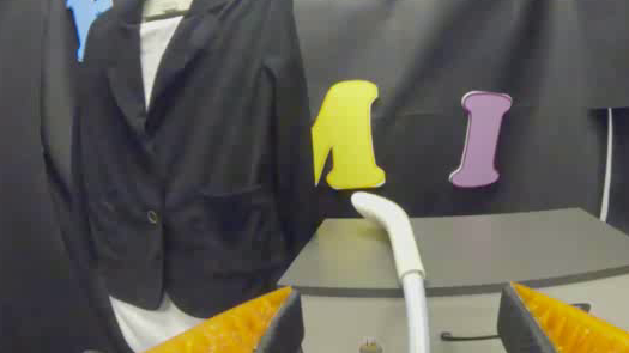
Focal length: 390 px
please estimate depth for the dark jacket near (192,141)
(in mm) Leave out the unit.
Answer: 583
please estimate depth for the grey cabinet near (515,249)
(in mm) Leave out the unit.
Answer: 500
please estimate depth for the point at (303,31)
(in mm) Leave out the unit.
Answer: 1005
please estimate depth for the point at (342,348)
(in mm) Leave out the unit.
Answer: 483
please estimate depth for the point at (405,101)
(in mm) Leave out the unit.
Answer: 988
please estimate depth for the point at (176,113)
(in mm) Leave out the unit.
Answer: 585
